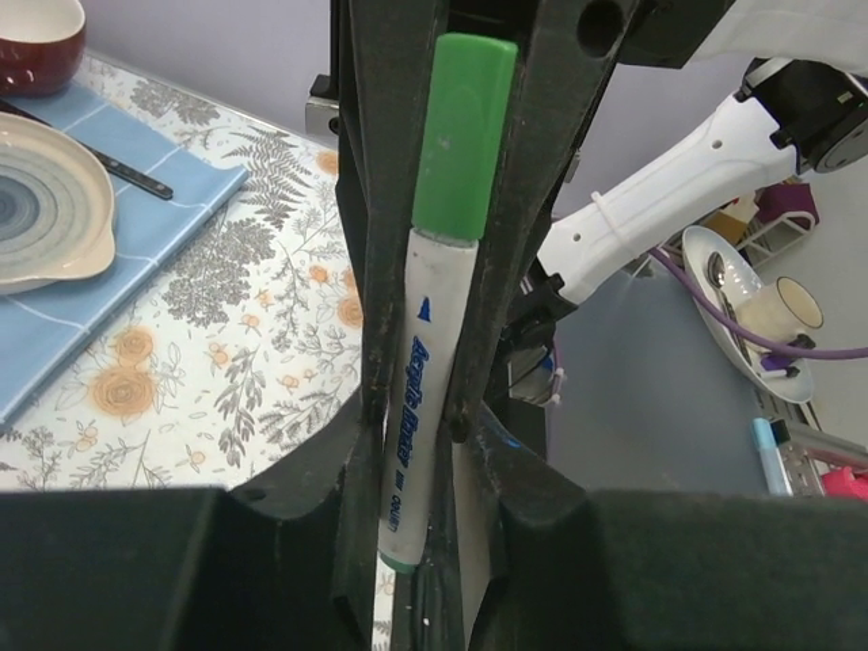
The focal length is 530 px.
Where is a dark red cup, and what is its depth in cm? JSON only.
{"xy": [41, 33], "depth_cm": 48.3}
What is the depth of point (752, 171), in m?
0.383
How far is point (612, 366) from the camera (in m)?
0.664
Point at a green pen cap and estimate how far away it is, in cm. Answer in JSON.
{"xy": [475, 67], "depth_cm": 8.3}
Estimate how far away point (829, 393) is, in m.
2.045
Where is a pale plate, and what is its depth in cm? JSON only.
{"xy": [56, 189], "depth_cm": 45.7}
